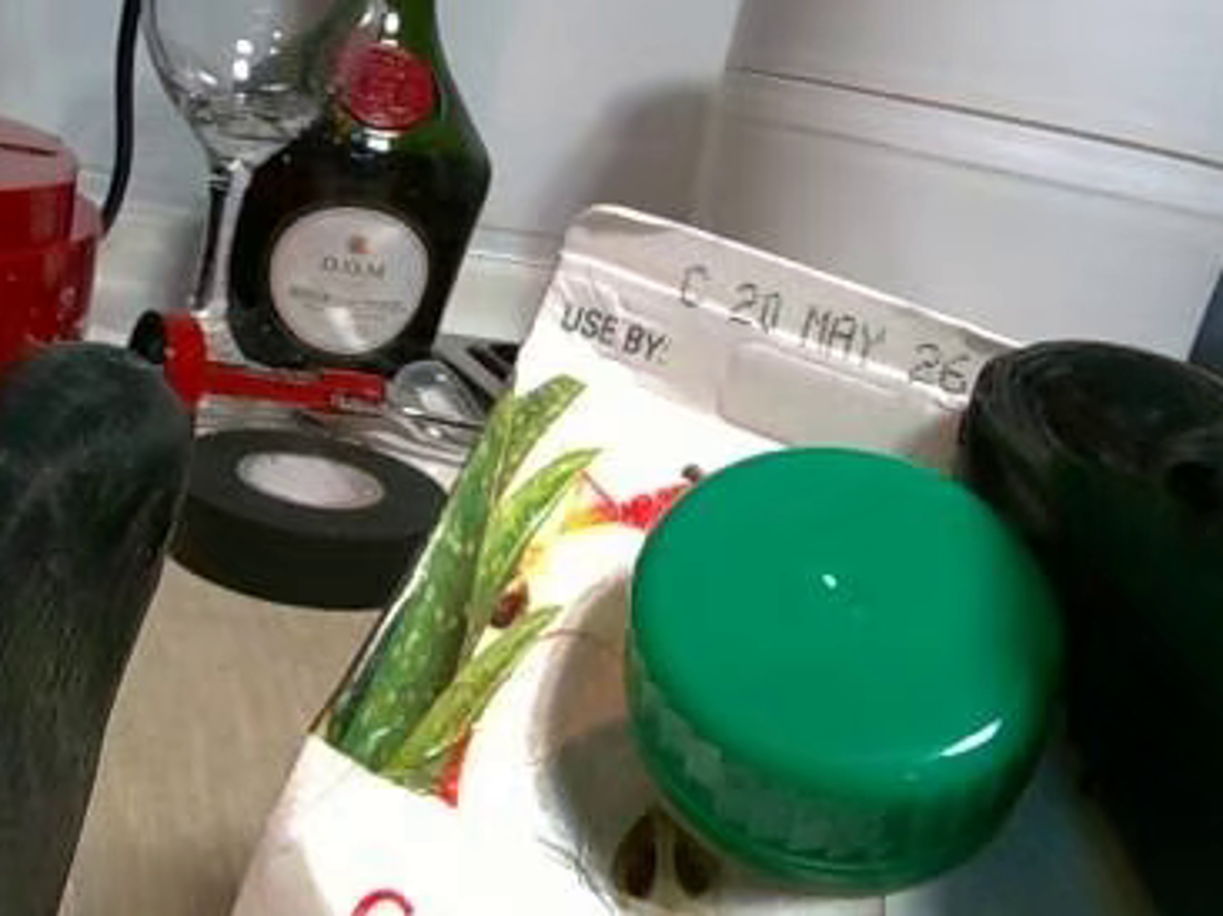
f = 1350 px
<question>Planning a pinch grasp on the green cap at column 840, row 623: how wide is it? Roughly is fine.</question>
<answer>2 centimeters</answer>
<question>depth of the green cap at column 840, row 623
A) 14 centimeters B) 8 centimeters C) 4 centimeters</question>
<answer>B) 8 centimeters</answer>
